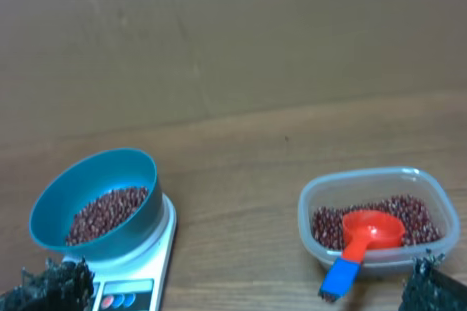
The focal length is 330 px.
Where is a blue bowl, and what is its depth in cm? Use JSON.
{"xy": [118, 168], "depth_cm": 48.5}
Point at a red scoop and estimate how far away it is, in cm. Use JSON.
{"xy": [371, 228], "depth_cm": 35.4}
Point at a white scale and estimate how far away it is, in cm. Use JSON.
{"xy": [129, 277], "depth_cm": 40.5}
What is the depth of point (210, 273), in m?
0.413
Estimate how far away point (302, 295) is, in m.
0.370
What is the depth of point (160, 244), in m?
0.433
